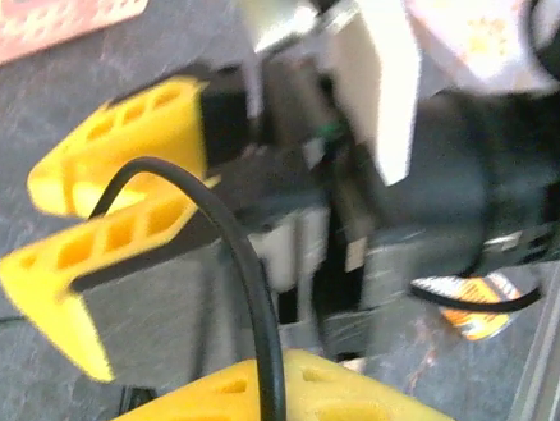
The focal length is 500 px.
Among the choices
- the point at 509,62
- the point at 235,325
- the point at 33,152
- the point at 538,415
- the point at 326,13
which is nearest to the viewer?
the point at 326,13

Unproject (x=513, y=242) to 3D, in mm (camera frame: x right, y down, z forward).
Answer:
(66, 9, 143)

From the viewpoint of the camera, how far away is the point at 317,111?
0.133 metres

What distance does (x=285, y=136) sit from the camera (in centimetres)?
12.5

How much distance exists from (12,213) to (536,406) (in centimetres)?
40.5

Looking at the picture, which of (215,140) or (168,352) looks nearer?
(168,352)

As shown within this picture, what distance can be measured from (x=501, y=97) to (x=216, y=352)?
109 mm

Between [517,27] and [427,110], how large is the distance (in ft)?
1.748

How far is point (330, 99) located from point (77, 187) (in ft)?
0.281

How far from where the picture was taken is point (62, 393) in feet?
0.841

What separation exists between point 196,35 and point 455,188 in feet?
1.139

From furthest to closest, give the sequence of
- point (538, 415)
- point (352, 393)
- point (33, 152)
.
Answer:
point (538, 415), point (33, 152), point (352, 393)

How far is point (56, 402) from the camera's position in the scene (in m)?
0.254

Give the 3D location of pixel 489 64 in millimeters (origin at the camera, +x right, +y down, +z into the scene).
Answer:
(262, -183, 624)

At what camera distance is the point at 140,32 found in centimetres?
39.8

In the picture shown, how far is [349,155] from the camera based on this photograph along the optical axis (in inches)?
4.85

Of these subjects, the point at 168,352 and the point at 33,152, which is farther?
the point at 33,152

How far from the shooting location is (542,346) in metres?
0.441

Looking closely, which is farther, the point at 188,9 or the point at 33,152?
the point at 188,9

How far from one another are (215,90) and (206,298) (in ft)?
0.227

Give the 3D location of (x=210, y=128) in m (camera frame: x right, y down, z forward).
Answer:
(-0.022, -0.026, 0.158)

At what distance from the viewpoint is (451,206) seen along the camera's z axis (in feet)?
0.441

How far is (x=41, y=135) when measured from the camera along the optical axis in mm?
318
